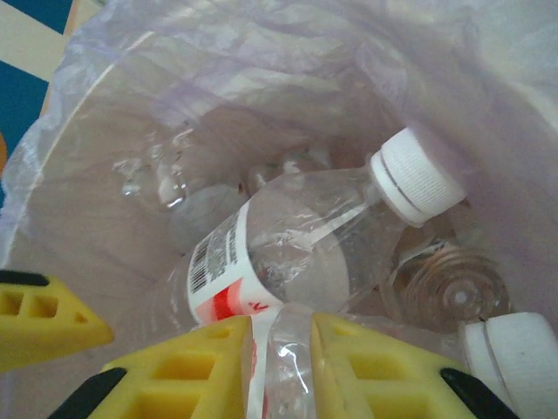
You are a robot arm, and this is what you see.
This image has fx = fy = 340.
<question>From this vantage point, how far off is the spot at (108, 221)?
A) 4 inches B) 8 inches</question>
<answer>B) 8 inches</answer>
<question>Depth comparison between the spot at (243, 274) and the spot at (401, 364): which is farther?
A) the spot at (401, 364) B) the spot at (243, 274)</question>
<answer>B) the spot at (243, 274)</answer>
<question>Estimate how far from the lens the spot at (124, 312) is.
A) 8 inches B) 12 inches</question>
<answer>A) 8 inches</answer>
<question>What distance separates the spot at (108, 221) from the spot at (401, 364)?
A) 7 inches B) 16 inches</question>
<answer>A) 7 inches</answer>
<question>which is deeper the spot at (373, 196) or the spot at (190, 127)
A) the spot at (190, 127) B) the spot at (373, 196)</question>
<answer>A) the spot at (190, 127)</answer>
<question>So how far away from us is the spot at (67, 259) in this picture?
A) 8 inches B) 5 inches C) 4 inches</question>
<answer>A) 8 inches</answer>
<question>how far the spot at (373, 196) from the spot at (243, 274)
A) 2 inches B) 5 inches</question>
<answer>A) 2 inches</answer>
